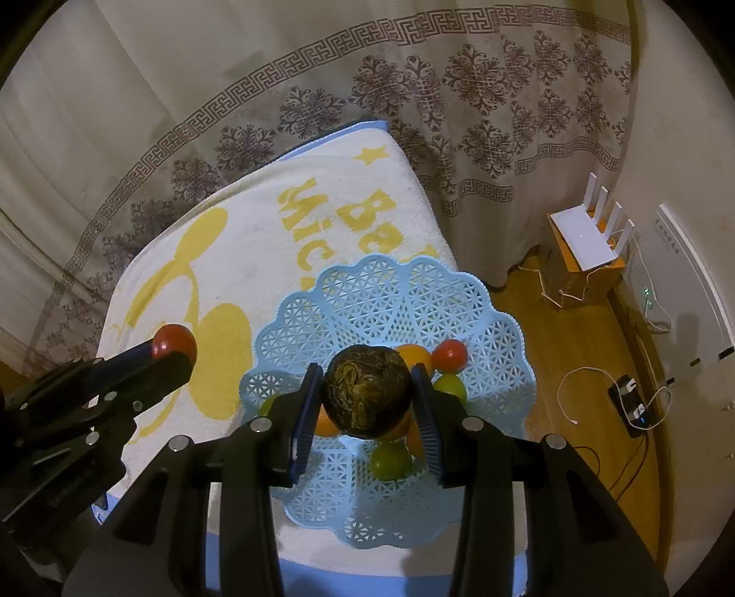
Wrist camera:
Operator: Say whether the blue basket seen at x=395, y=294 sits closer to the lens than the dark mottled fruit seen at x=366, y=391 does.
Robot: No.
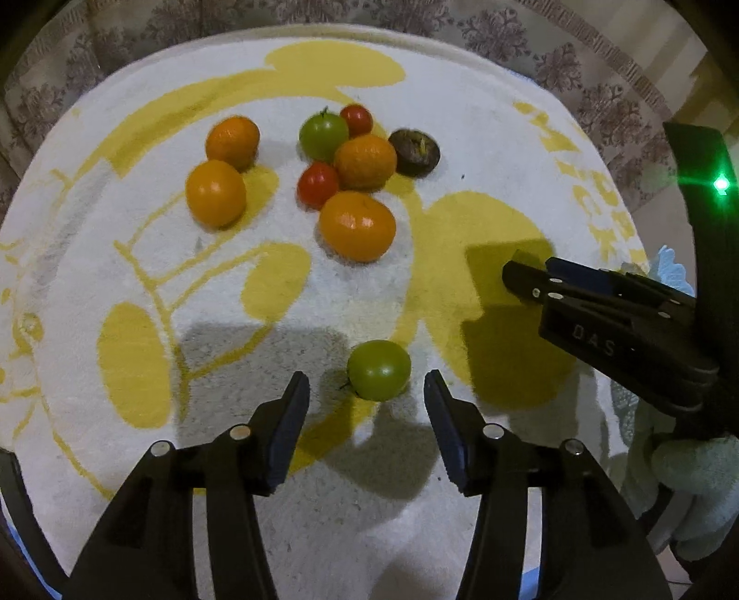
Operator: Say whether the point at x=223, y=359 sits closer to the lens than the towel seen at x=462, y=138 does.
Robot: Yes.
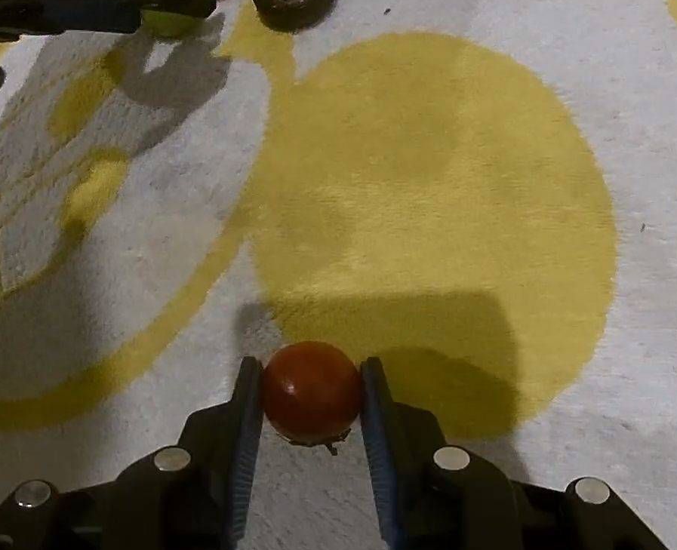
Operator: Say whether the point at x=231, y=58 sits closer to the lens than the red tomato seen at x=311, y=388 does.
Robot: No.
